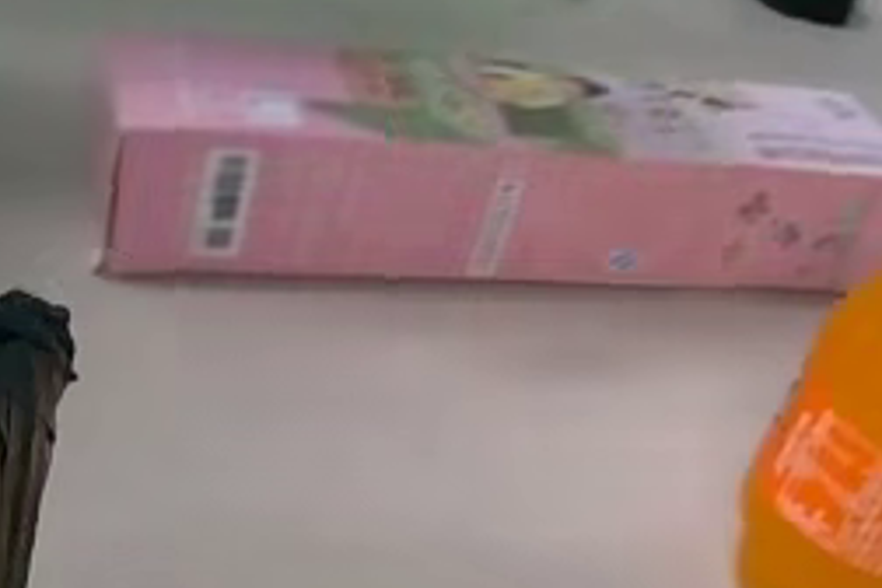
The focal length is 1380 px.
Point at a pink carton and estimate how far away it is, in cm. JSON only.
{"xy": [264, 162], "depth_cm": 38.1}
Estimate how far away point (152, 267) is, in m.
0.39
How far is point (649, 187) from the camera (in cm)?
41.4
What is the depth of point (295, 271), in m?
0.40
